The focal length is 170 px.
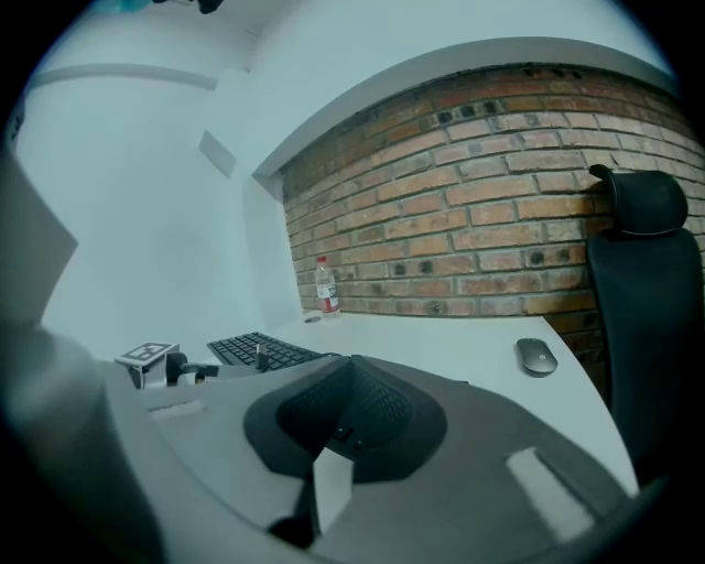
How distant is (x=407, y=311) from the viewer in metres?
0.51

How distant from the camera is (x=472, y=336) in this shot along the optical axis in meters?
0.33

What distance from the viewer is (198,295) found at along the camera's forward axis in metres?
0.56

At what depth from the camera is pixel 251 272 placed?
635 mm

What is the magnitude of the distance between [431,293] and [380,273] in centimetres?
17.0

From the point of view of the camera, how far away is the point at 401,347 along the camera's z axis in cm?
35.8

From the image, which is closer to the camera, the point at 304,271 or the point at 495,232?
the point at 495,232

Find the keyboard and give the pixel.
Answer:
[259, 350]

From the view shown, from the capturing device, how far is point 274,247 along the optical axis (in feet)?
2.36

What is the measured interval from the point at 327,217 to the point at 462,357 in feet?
1.99

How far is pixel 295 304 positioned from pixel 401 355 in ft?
1.95

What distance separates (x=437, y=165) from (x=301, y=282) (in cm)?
70.2

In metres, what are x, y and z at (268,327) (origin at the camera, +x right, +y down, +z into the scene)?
(-0.375, 0.215, 0.666)

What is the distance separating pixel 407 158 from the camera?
417 mm

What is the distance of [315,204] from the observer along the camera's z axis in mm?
639

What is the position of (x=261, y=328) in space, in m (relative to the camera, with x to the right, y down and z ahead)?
(-0.412, 0.225, 0.672)

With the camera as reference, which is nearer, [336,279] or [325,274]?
[325,274]

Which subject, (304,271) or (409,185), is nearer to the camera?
(409,185)
